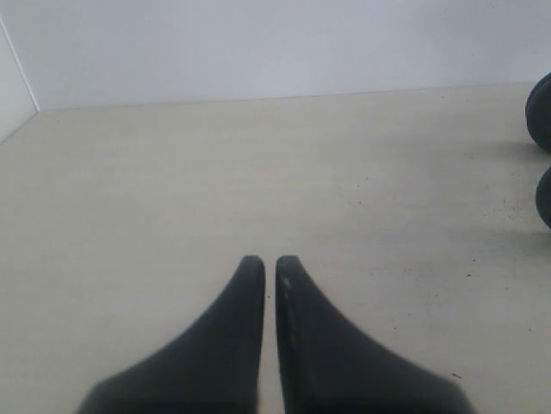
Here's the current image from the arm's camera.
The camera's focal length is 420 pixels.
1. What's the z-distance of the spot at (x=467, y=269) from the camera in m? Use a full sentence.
The camera depth at the spot at (x=467, y=269) is 0.340 m.
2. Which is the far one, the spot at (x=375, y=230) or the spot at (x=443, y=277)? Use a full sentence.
Given the spot at (x=375, y=230) and the spot at (x=443, y=277), the farther one from the lens is the spot at (x=375, y=230).
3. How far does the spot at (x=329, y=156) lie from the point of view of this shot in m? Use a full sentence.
From the look of it, the spot at (x=329, y=156) is 0.505 m from the camera.
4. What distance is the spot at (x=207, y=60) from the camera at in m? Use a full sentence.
Seen from the camera, the spot at (x=207, y=60) lies at a depth of 0.649 m.
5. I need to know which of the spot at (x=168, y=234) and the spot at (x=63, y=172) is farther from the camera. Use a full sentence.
In terms of distance to the camera, between the spot at (x=168, y=234) and the spot at (x=63, y=172) the larger belongs to the spot at (x=63, y=172).
